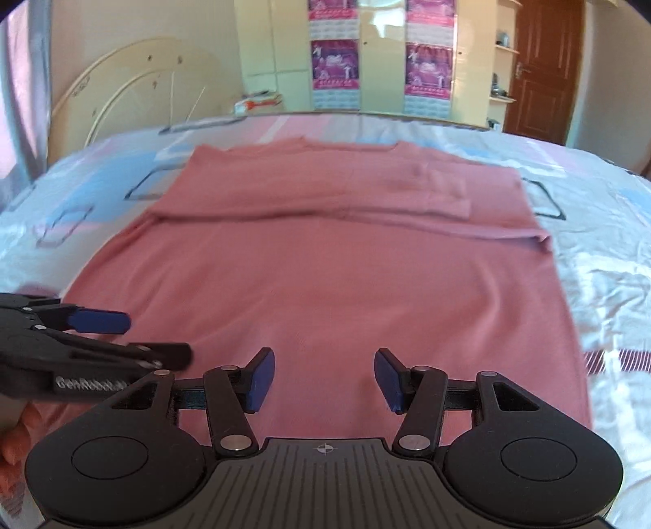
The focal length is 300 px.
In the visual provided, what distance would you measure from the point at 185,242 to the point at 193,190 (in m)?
0.124

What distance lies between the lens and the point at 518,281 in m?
0.220

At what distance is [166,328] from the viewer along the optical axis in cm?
20.4

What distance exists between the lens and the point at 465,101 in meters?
2.026

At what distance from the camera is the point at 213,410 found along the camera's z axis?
0.068 m

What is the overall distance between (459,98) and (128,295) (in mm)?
2695

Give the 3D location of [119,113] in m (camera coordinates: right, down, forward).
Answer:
(-0.944, -0.768, 1.005)

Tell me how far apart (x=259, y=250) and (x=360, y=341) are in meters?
0.127

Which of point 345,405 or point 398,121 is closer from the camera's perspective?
point 345,405

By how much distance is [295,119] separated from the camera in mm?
604

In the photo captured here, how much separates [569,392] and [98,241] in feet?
1.681

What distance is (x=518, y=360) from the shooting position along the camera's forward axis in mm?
169

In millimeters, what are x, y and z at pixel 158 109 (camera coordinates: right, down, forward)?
(-889, -915, 1267)

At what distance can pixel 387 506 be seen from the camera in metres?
0.039

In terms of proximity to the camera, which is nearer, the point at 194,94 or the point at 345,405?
the point at 345,405

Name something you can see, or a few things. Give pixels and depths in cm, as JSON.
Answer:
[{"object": "curved headboard", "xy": [134, 89], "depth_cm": 104.6}, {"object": "brown door", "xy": [541, 68], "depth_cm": 183.4}, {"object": "shirt", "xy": [325, 277], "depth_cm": 23.8}]

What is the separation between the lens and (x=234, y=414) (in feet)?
0.220

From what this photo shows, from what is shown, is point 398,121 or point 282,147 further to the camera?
point 398,121
